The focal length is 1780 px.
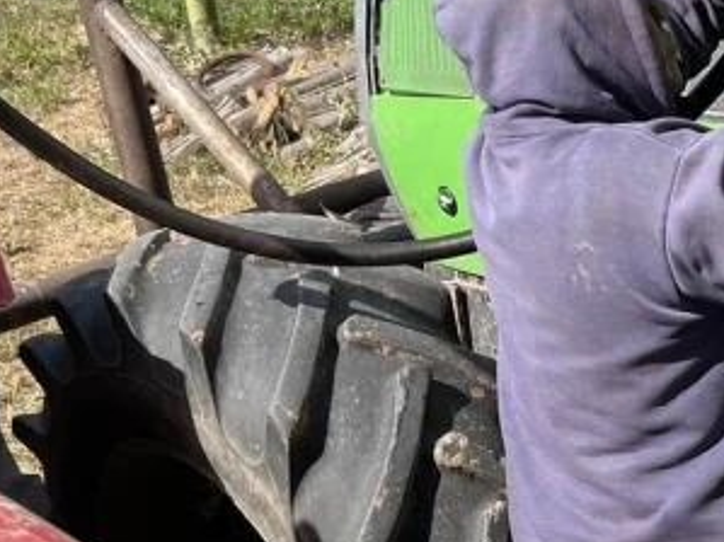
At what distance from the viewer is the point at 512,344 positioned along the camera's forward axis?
2.11 m

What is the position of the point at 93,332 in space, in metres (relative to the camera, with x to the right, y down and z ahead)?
(-0.43, 0.10, 2.98)

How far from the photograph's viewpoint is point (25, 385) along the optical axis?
17.3ft

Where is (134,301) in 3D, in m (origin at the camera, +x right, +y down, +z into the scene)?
(-0.36, 0.05, 2.93)

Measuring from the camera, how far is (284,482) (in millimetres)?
2488

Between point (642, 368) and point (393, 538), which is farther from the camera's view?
point (393, 538)

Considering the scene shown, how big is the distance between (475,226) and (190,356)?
0.76 metres

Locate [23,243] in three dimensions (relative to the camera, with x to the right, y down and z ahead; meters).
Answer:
(-1.29, -0.11, 7.09)

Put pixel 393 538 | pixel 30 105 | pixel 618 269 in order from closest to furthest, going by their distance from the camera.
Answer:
pixel 618 269, pixel 393 538, pixel 30 105

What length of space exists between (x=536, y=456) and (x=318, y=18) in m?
9.47

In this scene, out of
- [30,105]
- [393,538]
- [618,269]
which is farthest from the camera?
[30,105]

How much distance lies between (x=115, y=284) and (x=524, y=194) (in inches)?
46.8

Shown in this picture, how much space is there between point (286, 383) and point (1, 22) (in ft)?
34.2

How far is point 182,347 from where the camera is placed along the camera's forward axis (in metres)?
2.76

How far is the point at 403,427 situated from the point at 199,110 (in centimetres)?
154

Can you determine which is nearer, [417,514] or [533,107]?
[533,107]

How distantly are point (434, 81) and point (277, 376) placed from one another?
0.74 m

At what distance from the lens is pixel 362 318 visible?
258 centimetres

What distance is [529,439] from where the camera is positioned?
2126 millimetres

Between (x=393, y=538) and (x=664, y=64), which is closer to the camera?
(x=664, y=64)

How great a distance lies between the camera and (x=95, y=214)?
24.5 ft

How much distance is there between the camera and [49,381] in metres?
3.10

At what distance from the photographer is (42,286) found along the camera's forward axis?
3.24 m
